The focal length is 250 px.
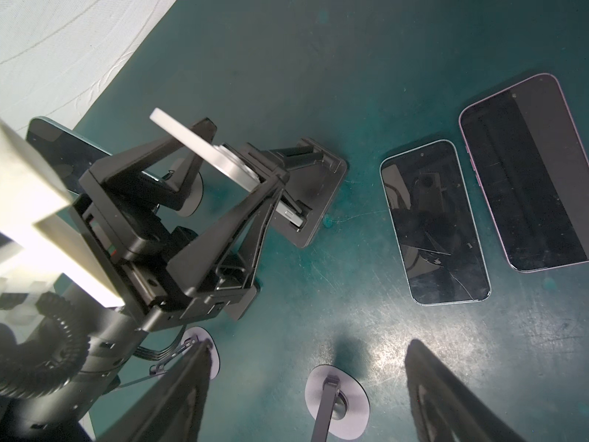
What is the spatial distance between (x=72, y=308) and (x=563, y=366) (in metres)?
0.366

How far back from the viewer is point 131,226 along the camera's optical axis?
0.477 ft

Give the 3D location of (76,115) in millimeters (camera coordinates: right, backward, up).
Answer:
(-457, -543, 209)

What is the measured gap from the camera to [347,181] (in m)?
0.280

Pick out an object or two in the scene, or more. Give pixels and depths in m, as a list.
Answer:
- stand [317, 183]: 0.290 m

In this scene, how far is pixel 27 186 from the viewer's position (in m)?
0.089

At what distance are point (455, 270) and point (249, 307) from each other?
267 millimetres

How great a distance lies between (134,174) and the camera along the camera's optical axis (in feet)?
0.548

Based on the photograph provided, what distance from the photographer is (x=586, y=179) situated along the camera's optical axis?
18.0 centimetres

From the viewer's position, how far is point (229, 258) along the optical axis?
167mm

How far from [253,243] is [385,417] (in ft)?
0.861

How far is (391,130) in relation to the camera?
0.252m

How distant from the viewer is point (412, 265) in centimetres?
25.4

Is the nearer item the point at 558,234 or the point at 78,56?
the point at 558,234

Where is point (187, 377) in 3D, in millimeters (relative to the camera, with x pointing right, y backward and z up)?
(-33, -81, -46)

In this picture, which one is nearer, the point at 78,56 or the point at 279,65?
the point at 279,65

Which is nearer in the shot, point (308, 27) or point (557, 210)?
point (557, 210)

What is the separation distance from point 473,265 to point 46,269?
0.983ft
